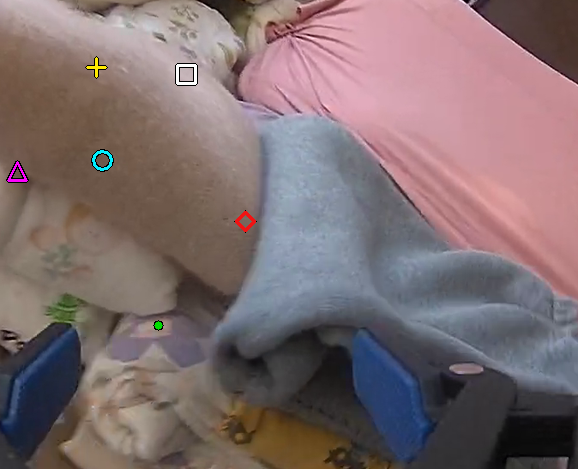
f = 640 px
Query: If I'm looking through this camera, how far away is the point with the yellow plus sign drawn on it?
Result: Estimated at 22.9 cm.
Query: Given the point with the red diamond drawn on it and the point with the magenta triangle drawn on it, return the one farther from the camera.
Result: The point with the red diamond drawn on it, it's more distant.
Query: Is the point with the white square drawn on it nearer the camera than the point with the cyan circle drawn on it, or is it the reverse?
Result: Going with the point with the cyan circle drawn on it.
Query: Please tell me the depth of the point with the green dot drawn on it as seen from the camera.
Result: It's 27.5 cm away.
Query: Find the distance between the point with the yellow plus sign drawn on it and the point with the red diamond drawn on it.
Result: Around 9.4 cm, point to point.
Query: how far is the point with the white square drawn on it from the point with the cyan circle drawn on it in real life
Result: Roughly 6.4 cm in a straight line.
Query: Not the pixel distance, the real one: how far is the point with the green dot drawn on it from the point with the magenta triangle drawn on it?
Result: Straight line: 9.0 cm.
